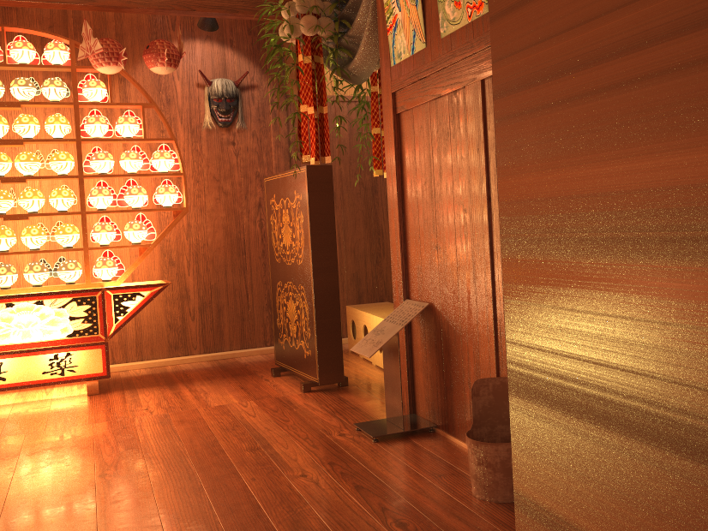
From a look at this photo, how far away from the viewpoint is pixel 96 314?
184 inches

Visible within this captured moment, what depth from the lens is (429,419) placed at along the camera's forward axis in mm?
3362

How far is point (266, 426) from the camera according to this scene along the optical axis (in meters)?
3.60

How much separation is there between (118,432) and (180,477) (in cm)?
86

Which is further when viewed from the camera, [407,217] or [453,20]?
[407,217]

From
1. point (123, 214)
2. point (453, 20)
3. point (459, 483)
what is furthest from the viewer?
point (123, 214)

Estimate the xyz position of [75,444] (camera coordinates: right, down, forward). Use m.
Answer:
(-1.24, 0.80, 3.52)

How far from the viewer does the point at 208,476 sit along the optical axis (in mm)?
2919

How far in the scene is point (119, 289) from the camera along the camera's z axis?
470 centimetres

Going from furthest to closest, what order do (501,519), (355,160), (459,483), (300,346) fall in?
(355,160)
(300,346)
(459,483)
(501,519)

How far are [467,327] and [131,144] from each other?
3.36 meters

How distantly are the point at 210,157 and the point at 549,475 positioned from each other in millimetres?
5422

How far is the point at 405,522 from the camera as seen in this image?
232cm

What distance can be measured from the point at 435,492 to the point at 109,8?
3524mm

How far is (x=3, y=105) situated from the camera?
4.58m

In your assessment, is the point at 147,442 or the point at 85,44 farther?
the point at 85,44

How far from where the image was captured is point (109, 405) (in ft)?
14.1

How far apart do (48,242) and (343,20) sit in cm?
261

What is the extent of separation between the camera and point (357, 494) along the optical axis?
2598 mm

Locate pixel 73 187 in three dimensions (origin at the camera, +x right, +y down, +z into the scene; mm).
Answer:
(-1898, -535, 5305)

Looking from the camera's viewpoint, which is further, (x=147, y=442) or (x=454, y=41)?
(x=147, y=442)

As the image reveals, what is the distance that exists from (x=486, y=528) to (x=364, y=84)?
4327 millimetres

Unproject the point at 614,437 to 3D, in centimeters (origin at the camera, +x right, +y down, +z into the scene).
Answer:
(11, 7, 31)
